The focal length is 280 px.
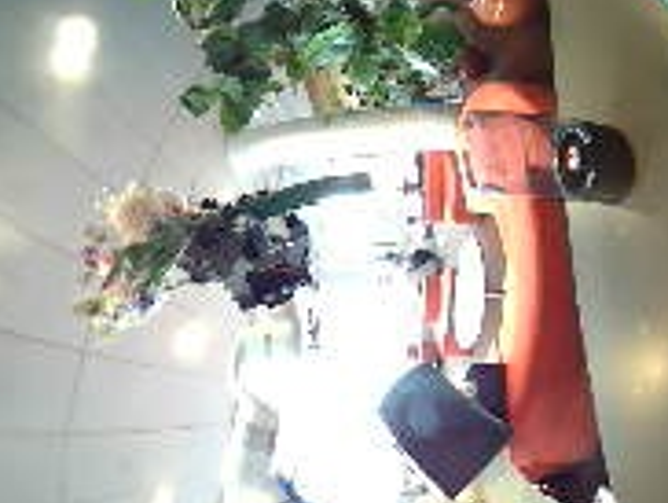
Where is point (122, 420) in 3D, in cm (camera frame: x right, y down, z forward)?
(-158.0, 127.4, 147.0)

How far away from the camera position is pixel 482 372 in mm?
1010

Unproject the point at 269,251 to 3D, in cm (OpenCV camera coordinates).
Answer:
(-8.9, -0.1, 38.4)

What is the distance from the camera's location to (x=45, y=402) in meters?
0.90

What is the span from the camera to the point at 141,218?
39.6cm

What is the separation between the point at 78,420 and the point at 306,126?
366.1 centimetres

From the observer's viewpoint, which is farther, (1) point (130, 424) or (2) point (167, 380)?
(2) point (167, 380)

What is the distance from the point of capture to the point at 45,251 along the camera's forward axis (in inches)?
41.65

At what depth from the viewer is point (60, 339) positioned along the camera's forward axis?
42.65 inches

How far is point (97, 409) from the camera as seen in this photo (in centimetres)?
126.3

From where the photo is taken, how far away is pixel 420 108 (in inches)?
118.31

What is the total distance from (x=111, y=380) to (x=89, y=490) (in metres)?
0.89

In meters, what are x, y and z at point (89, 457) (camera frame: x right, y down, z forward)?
(-1.631, 1.392, 1.085)

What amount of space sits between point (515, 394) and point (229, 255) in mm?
1061

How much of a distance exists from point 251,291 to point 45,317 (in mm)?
1573

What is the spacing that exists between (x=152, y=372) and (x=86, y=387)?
2.263 ft

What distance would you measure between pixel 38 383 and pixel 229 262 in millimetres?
1766

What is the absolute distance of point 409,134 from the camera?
3.08 metres

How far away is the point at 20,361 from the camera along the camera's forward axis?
0.80m
